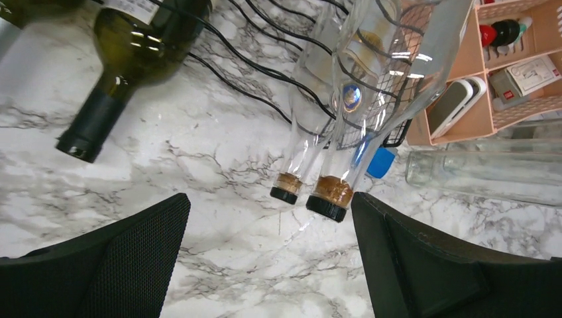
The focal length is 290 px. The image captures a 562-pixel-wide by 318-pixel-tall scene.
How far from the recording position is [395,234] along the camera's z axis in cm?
9.4

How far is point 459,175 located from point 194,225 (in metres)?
0.43

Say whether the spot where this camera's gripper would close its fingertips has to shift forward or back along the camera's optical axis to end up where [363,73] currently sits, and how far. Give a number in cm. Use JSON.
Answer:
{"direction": "forward", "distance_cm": 6.1}

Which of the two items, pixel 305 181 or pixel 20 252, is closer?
pixel 20 252

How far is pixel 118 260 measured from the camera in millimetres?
84

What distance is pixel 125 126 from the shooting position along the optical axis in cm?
29.7

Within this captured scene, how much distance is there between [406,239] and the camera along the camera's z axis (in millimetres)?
87

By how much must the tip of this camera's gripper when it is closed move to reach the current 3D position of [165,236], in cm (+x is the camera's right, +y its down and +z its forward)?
(-4.2, 1.2, -3.1)

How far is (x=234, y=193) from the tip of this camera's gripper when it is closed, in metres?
0.20

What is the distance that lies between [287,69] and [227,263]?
0.818ft

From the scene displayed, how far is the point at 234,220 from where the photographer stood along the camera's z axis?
1.132 ft

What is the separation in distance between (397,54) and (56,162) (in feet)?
1.06

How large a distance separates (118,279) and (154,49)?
207mm

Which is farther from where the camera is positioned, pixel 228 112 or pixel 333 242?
pixel 333 242

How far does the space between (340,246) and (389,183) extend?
0.12m

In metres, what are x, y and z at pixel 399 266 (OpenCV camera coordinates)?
(0.037, 0.033, 0.091)

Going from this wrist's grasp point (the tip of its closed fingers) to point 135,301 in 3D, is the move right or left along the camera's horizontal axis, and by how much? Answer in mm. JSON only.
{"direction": "left", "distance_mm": 42}

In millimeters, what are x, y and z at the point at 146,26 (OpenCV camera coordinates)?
(-108, -107, 224)

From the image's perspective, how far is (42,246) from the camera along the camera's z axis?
27.6cm

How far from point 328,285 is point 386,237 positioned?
33.1cm

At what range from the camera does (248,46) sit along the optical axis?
34.0 centimetres

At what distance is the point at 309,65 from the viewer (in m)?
0.36

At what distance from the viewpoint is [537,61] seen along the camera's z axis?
0.48 meters

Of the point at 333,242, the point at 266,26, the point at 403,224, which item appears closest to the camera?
the point at 403,224

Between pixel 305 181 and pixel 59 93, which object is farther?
pixel 305 181

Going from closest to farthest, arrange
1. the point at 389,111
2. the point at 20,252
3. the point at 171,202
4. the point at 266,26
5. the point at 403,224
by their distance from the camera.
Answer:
1. the point at 403,224
2. the point at 171,202
3. the point at 389,111
4. the point at 20,252
5. the point at 266,26

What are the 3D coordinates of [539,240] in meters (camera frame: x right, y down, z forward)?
(0.525, 0.161, 0.582)
